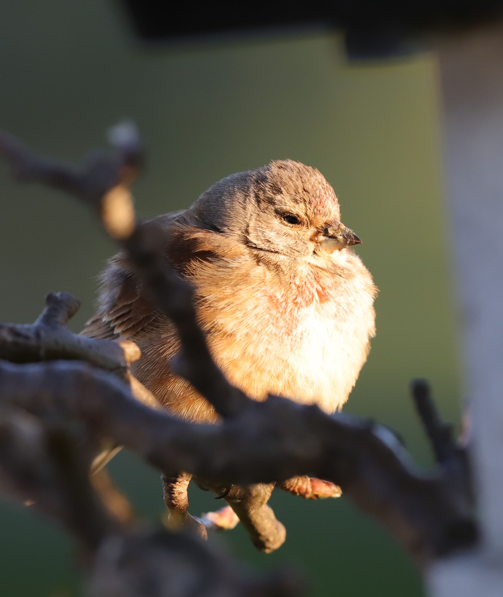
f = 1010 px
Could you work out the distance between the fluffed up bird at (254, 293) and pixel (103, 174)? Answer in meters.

0.087 meters

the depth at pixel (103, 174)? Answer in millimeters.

117 millimeters

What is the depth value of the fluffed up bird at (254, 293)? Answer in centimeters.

20.1 centimeters

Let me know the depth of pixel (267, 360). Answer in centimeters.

19.5 centimeters

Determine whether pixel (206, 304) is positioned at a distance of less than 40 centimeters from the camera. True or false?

true

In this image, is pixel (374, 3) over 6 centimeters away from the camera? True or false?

true

